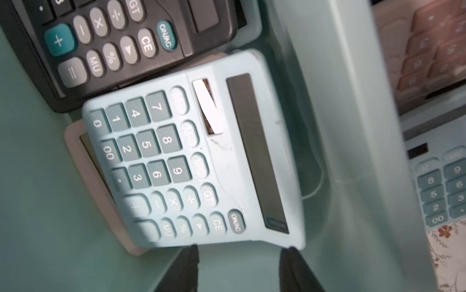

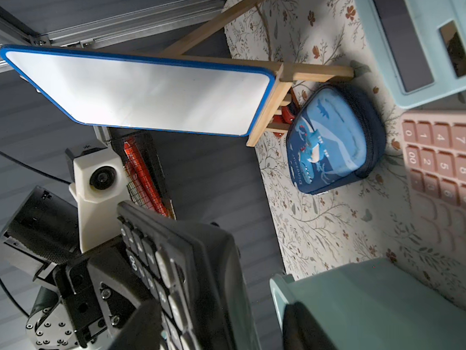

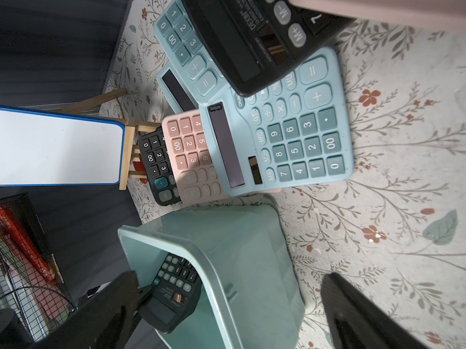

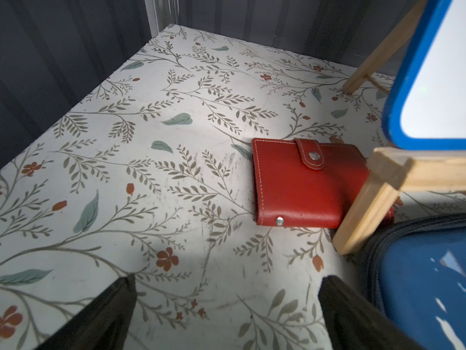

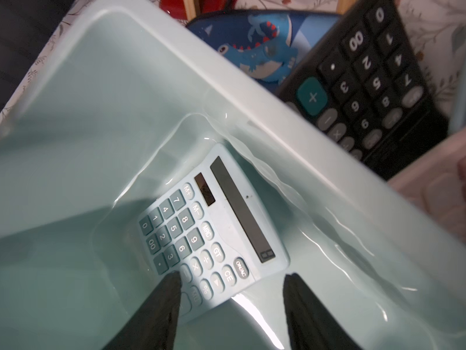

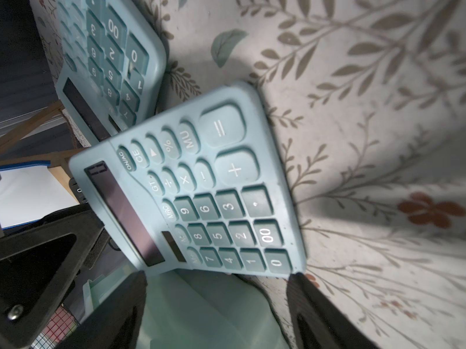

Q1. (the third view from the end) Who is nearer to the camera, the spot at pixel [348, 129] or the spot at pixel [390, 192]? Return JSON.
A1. {"result": "spot at pixel [390, 192]"}

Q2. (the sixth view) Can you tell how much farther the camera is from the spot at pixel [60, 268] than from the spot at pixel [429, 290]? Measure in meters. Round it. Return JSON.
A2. {"result_m": 0.03}

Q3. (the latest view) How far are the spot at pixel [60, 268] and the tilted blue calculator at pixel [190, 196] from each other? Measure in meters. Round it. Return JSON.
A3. {"result_m": 0.10}

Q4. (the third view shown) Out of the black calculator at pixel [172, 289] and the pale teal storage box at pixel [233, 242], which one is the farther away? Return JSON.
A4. {"result": "black calculator"}

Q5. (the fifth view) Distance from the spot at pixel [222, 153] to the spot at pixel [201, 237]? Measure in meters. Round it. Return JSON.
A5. {"result_m": 0.08}

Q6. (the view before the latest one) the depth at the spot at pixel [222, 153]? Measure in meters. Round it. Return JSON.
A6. {"result_m": 0.18}

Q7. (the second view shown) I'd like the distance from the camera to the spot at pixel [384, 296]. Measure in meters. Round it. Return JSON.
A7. {"result_m": 0.31}

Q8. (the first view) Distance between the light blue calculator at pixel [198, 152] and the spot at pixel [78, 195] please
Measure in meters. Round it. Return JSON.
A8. {"result_m": 0.11}

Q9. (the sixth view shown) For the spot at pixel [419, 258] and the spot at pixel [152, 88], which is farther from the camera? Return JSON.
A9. {"result": "spot at pixel [152, 88]"}

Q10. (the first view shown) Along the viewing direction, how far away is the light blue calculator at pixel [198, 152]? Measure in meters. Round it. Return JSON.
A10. {"result_m": 0.17}

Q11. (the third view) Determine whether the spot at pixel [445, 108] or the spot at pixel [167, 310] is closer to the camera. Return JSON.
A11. {"result": "spot at pixel [445, 108]"}

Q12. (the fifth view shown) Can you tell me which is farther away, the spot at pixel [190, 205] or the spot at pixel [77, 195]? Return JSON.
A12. {"result": "spot at pixel [190, 205]"}

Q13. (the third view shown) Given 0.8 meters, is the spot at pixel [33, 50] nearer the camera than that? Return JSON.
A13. {"result": true}

